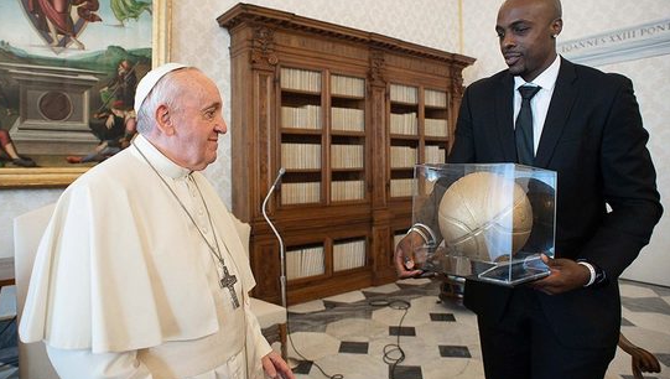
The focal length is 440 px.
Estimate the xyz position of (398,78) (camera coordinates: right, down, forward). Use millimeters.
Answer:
(756, -1333, 5346)

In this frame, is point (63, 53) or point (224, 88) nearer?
point (63, 53)

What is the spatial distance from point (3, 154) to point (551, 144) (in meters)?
3.60

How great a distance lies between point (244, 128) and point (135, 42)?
3.86 feet

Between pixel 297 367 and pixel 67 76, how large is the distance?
2.85 metres

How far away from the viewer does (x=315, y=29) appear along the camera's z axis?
445 centimetres

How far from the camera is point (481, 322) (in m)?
1.43

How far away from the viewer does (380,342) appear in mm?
3613

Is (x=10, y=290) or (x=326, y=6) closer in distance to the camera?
(x=10, y=290)

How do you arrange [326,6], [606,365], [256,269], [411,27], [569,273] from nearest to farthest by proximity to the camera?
1. [569,273]
2. [606,365]
3. [256,269]
4. [326,6]
5. [411,27]

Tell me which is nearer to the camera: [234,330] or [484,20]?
[234,330]

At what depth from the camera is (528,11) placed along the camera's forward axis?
47.8 inches

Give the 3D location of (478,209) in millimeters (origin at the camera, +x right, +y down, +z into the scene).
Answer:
(331, 47, 1033)

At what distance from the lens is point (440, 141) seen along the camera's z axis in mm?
6061

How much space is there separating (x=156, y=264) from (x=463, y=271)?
84 centimetres

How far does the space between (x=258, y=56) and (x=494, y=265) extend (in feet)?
11.7

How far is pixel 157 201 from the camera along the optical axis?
1340 mm

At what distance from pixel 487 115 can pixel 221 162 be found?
333 cm

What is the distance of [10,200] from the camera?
10.8 ft

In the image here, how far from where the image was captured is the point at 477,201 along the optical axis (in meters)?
1.04

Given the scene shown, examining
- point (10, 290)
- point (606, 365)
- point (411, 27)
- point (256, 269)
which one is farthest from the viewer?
point (411, 27)

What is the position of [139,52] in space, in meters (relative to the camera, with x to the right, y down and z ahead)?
(-1.68, -1.18, 3.75)

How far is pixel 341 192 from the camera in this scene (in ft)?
16.2
